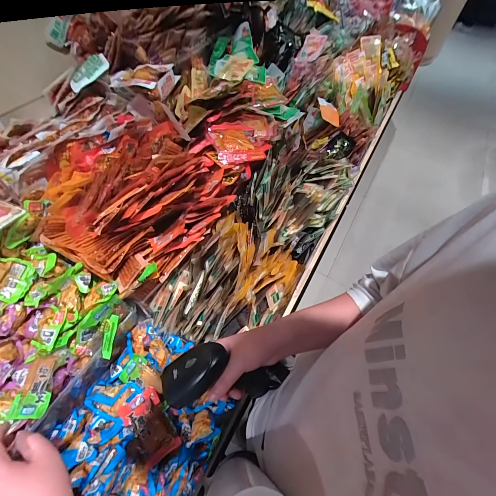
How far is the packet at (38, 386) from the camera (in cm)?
41.2
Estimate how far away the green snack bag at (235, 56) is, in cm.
80.5
